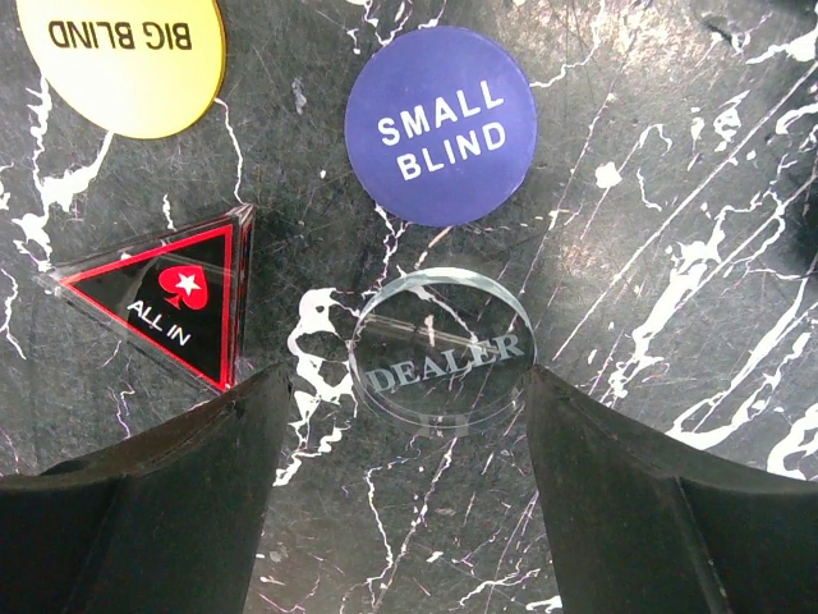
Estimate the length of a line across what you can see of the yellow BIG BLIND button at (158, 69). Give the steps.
Real size: about 4.7 cm
Opposite edges: (40, 69), (225, 69)
Size in pixels = 225 - 40 = 185 px
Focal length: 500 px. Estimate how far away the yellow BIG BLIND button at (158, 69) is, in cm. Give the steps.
Depth = focal length * real size / size in pixels = 500 * 4.7 / 185 = 12.7 cm
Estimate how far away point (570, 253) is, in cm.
14.2
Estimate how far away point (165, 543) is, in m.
0.075
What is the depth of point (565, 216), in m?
0.137
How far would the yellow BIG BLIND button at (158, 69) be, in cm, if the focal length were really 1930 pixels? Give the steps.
Depth = focal length * real size / size in pixels = 1930 * 4.7 / 185 = 49.0 cm
